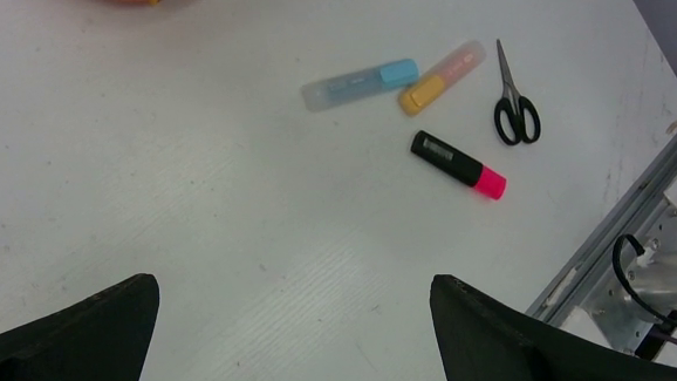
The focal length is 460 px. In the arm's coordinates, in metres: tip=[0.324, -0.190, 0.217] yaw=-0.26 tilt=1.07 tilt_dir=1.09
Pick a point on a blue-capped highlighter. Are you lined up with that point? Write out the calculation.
Blue-capped highlighter: at (326, 93)
Going straight down, the gripper lands at: (201, 292)
Gap right in the image ≈ 0.100 m
Gap up in the image ≈ 0.170 m
Image right, in the arm's axes = (cos(yaw), sin(yaw)) = (cos(-0.26), sin(-0.26)) = (0.966, -0.257)
Image up, in the arm's axes = (-sin(yaw), cos(yaw)) = (0.257, 0.966)
Move = gap right × image right + gap up × image up = 0.100 × (0.966, -0.257) + 0.170 × (0.257, 0.966) = (0.140, 0.139) m
New position = tip + move = (0.324, -0.190) + (0.140, 0.139) = (0.464, -0.051) m
Length of the move = √(0.140² + 0.139²) = 0.197 m
Lined up (within 0.02 m)? 0.197 ≥ 0.02, so no
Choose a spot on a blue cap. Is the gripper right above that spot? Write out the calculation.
Blue cap: at (398, 74)
Going straight down, the gripper lands at: (201, 292)
Gap right in the image ≈ 0.170 m
Gap up in the image ≈ 0.197 m
Image right, in the arm's axes = (cos(yaw), sin(yaw)) = (cos(-0.26), sin(-0.26)) = (0.966, -0.257)
Image up, in the arm's axes = (-sin(yaw), cos(yaw)) = (0.257, 0.966)
Move = gap right × image right + gap up × image up = 0.170 × (0.966, -0.257) + 0.197 × (0.257, 0.966) = (0.215, 0.147) m
New position = tip + move = (0.324, -0.190) + (0.215, 0.147) = (0.539, -0.043) m
Length of the move = √(0.215² + 0.147²) = 0.260 m
Lined up (within 0.02 m)? 0.260 ≥ 0.02, so no
